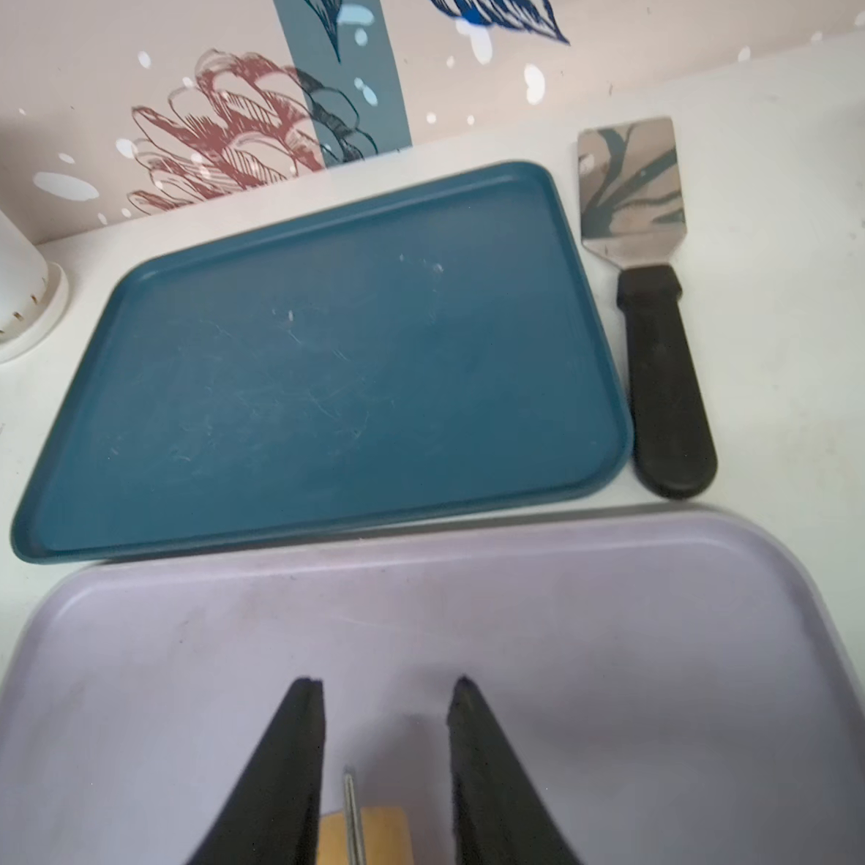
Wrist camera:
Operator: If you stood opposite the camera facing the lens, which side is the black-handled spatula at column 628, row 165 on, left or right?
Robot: Left
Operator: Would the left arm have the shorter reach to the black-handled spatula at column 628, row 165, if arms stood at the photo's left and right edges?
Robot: No
